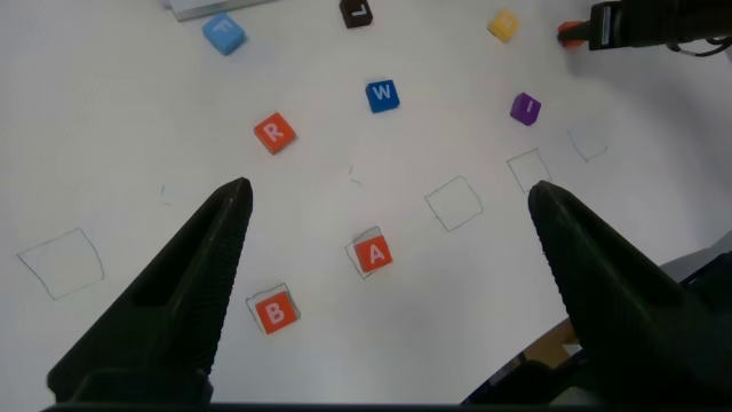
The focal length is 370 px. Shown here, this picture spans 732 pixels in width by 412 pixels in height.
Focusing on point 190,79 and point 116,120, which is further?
point 190,79

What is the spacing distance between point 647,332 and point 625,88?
596mm

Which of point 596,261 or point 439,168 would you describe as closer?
point 596,261

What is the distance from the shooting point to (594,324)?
0.091 metres

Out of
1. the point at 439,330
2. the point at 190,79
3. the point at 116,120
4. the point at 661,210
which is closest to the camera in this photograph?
the point at 116,120

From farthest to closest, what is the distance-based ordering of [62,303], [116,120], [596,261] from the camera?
[116,120]
[62,303]
[596,261]

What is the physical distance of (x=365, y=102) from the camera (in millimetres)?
416

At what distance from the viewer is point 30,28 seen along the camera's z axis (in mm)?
336

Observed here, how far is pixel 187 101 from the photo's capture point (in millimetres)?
363

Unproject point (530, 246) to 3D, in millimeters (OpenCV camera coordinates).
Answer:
(206, 50, 443)

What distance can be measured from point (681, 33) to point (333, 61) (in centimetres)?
36.7

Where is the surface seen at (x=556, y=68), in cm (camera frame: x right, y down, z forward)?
(27.1, -18.8, 50.3)

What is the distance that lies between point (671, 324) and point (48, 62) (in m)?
0.464

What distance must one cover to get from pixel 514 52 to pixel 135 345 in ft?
1.767

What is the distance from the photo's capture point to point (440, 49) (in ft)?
1.494

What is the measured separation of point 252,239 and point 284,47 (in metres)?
0.210

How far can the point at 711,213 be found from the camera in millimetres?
536

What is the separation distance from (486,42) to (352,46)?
183 millimetres

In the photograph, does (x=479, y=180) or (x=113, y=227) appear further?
(x=479, y=180)

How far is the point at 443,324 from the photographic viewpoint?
0.396m

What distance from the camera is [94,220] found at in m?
0.326

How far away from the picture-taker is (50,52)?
33.8 centimetres

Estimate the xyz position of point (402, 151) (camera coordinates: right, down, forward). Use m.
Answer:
(0.048, -0.060, 0.418)
